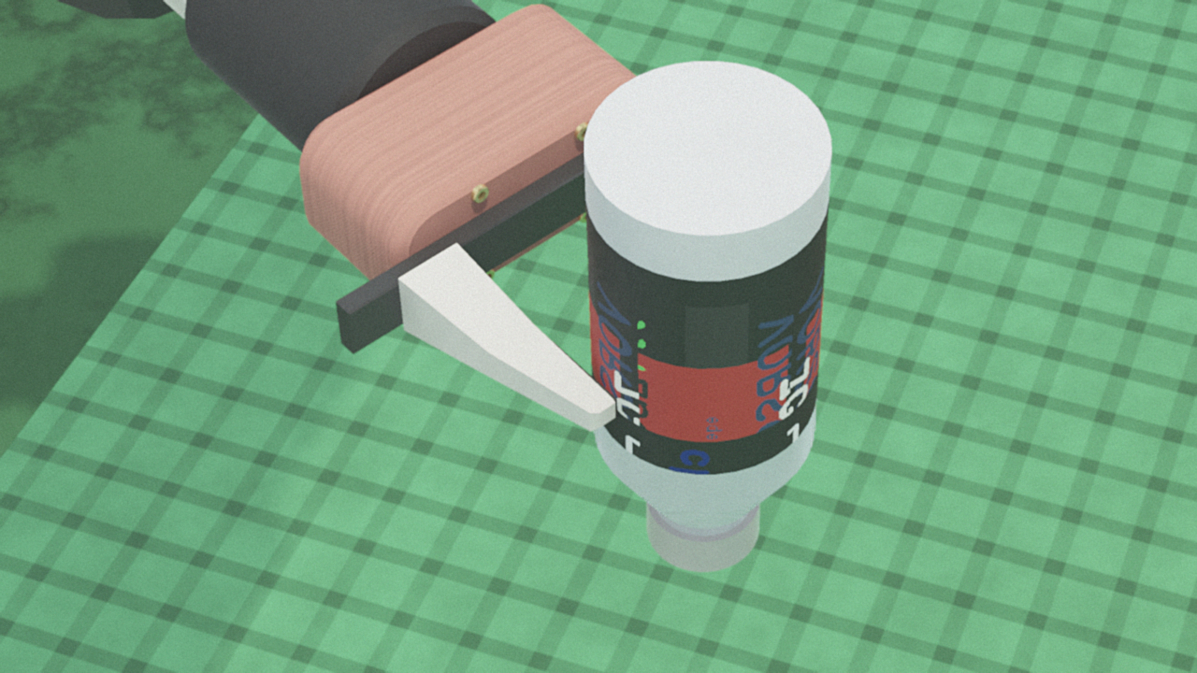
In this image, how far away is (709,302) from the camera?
62.6cm

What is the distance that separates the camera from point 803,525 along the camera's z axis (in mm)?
2159

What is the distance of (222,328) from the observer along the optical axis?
7.589 ft

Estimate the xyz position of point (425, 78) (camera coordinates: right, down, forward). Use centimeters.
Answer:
(-4.5, -6.7, 71.9)

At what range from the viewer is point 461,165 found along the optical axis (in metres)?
0.697

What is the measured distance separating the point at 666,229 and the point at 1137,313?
5.806 feet

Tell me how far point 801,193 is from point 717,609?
1.502 metres

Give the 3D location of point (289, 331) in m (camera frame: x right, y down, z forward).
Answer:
(-0.259, -0.004, 2.311)

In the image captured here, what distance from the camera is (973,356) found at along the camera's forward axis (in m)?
2.289

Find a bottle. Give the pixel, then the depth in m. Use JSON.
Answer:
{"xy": [706, 295], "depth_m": 0.624}

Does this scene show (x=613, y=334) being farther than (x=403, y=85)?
No

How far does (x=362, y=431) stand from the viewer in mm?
2230

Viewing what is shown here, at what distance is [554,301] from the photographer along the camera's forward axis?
2.336 metres

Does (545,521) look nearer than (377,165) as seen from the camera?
No

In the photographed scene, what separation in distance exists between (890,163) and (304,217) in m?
0.523

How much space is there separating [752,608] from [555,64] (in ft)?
4.635

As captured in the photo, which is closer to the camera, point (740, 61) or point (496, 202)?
point (496, 202)

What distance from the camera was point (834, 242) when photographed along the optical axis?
238.7 centimetres
